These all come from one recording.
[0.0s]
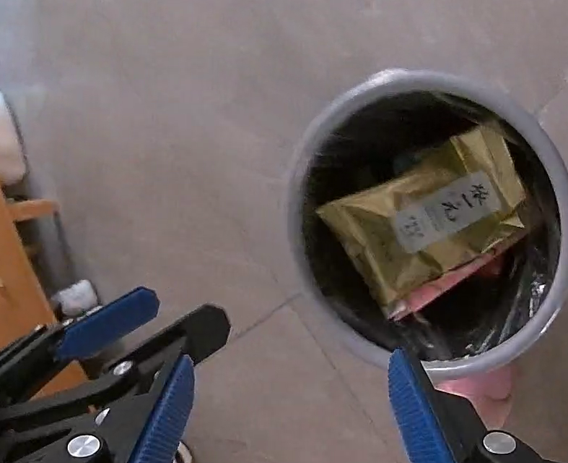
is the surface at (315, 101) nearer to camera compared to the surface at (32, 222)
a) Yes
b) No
a)
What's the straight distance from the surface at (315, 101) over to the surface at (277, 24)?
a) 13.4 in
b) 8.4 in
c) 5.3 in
c)
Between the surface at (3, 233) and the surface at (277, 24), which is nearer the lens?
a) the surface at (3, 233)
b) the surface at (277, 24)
b)
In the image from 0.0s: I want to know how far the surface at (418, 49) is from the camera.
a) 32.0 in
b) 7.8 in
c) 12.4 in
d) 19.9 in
d)
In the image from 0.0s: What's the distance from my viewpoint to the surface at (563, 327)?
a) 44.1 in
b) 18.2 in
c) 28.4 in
b)
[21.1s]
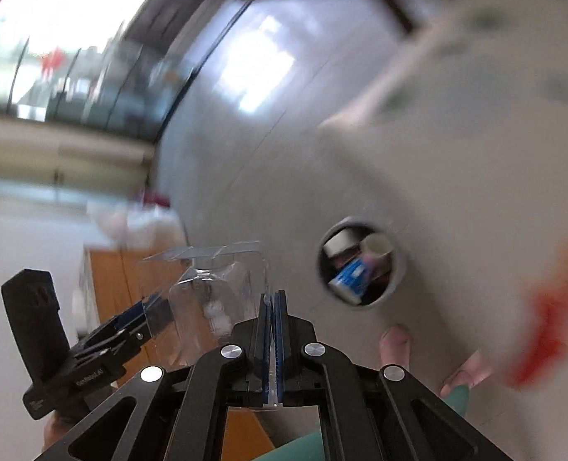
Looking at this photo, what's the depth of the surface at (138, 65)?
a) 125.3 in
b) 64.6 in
b)
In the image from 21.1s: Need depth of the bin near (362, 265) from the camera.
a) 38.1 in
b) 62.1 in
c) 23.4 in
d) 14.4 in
c)
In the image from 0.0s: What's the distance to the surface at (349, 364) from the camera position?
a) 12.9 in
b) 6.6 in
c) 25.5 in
c)
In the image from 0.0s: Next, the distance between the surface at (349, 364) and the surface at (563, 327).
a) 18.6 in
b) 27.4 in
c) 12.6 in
c)
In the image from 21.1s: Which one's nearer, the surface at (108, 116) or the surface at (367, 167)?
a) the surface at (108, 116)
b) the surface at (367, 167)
b)
